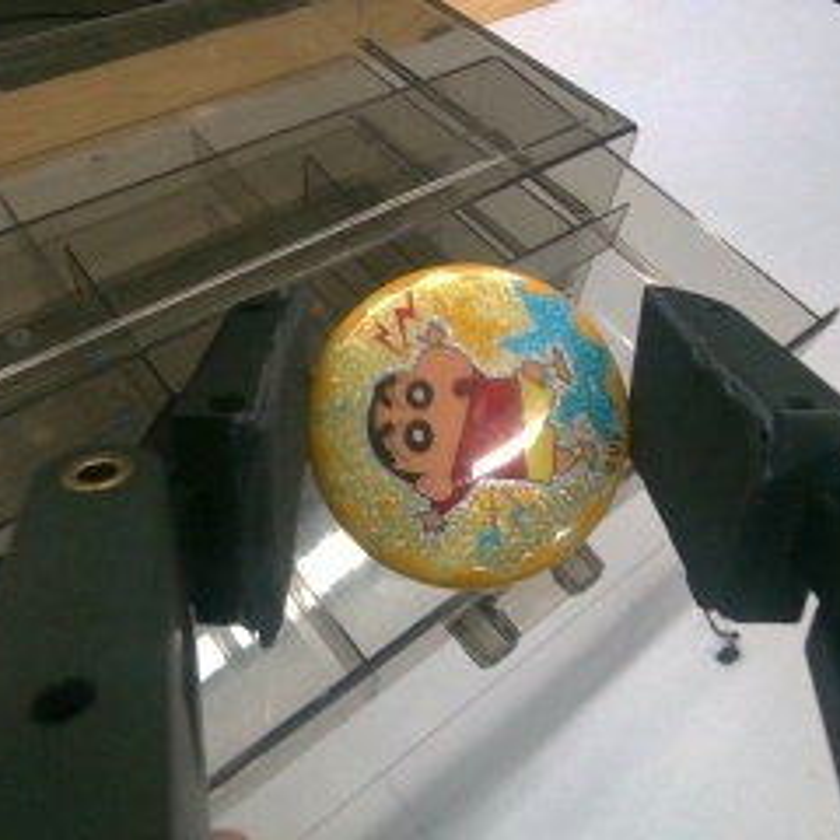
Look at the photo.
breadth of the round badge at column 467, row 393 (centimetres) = 4.4
